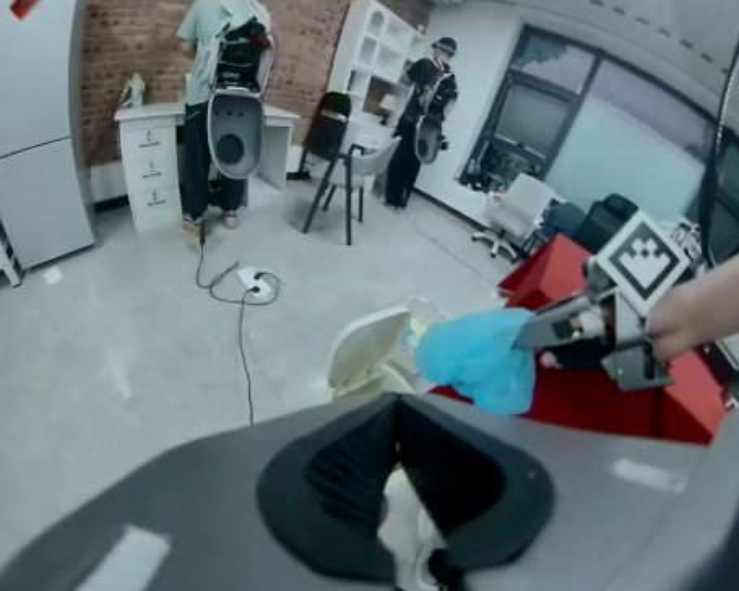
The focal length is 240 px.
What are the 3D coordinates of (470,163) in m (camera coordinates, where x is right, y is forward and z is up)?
(1.269, 2.706, 1.685)

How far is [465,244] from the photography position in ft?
7.63

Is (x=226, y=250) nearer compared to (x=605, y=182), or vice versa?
(x=226, y=250)

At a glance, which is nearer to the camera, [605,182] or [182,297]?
[182,297]

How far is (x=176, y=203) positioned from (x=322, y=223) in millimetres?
1057

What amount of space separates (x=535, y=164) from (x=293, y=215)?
9.032 feet

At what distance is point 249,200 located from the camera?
1.77 m

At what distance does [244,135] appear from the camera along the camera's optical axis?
1113 millimetres

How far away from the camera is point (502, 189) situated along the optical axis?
2.65m

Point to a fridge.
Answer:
(33, 112)

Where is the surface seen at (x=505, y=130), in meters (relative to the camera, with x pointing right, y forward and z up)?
(1.659, 2.365, 2.024)

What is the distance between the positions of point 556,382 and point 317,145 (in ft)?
8.28

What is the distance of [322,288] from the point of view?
1.36 m

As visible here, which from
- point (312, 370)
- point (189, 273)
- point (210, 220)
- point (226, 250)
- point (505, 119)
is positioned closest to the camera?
point (312, 370)

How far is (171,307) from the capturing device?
100.0 cm

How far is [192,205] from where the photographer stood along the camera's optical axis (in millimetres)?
1165

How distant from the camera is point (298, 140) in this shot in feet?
7.21

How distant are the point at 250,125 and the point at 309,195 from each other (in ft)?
3.69
